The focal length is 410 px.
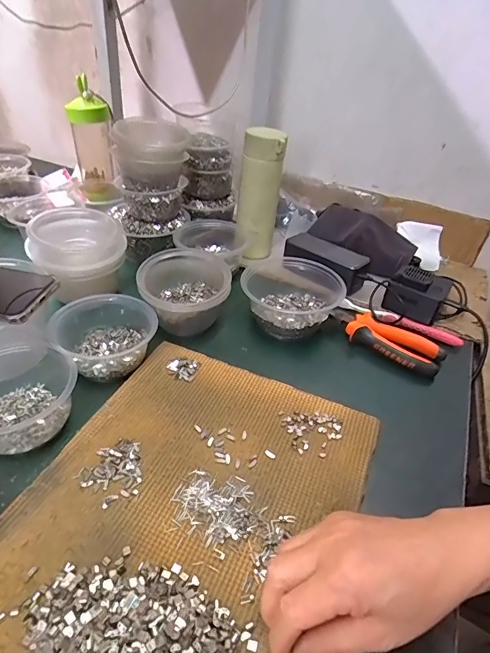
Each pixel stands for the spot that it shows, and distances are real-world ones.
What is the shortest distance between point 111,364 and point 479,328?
0.48m

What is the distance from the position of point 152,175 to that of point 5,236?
333 millimetres

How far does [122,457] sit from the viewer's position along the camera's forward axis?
0.37 metres

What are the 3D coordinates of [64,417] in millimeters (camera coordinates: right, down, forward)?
(-179, 90, 403)

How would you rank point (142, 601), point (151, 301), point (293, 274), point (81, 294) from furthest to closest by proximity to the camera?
point (293, 274)
point (81, 294)
point (151, 301)
point (142, 601)

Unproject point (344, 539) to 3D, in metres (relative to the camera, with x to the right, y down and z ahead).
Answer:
(0.063, 0.135, 0.258)

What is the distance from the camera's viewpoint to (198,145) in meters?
0.66

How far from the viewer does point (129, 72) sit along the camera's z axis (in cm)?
82.6

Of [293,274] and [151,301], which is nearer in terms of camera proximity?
[151,301]

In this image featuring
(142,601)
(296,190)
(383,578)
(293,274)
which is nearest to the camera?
(383,578)

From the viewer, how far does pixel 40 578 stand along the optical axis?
297 millimetres

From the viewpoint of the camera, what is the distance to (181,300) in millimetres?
550

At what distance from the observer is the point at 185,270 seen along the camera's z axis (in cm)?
56.3

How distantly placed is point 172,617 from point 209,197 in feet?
2.03

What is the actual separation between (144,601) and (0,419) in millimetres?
223

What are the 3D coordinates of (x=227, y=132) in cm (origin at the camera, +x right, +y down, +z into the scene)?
(-3.0, -34.1, 71.4)

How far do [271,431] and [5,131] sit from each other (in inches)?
45.44

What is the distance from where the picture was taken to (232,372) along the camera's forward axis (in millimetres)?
472

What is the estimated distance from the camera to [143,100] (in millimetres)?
845

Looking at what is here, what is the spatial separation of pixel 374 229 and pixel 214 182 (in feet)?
0.92

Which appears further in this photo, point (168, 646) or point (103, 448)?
point (103, 448)

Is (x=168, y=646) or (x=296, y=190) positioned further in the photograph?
(x=296, y=190)

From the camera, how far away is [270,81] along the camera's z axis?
64.7 centimetres
